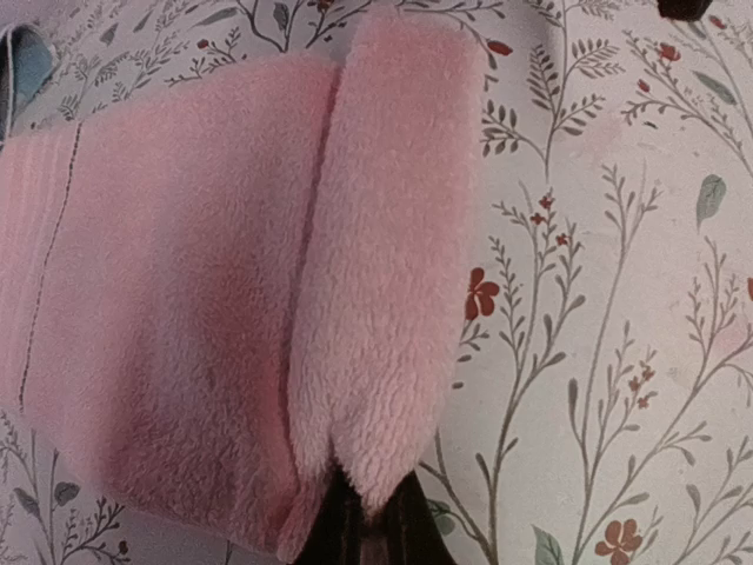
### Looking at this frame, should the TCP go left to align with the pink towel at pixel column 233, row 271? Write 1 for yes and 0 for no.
1

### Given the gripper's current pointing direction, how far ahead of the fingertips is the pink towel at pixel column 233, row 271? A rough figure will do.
roughly 0.04 meters

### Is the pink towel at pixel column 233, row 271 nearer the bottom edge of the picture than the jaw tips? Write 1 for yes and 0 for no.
0

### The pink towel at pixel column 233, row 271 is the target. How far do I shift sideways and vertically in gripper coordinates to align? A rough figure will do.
left by 0.04 meters, up by 0.04 meters

